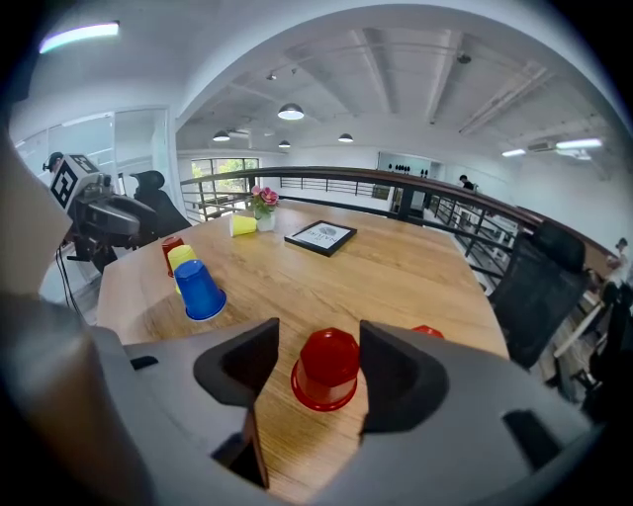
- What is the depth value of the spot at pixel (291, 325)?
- 198 millimeters.
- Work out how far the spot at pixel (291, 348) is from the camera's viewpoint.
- 169 millimeters.
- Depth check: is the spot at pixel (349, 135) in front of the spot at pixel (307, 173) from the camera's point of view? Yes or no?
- No.
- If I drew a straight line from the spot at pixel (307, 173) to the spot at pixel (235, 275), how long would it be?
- 856 millimeters.
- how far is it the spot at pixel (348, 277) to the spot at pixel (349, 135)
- 5513 millimeters.
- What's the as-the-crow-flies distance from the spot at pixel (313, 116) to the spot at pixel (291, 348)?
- 6224 millimeters.
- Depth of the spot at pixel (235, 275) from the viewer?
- 285 millimeters.
